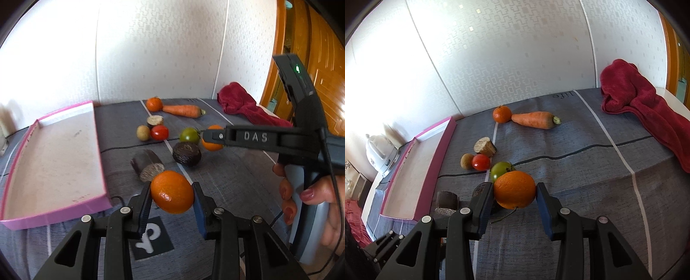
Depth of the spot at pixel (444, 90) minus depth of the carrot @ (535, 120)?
9.1 centimetres

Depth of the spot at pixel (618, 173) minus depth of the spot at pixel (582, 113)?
-9.6 centimetres

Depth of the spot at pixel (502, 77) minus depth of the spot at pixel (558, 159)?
11.5 centimetres

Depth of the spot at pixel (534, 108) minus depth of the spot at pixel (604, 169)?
14.2 centimetres

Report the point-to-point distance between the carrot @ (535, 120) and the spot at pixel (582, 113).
9.6 centimetres

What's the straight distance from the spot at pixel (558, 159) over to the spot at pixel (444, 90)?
33.8 centimetres

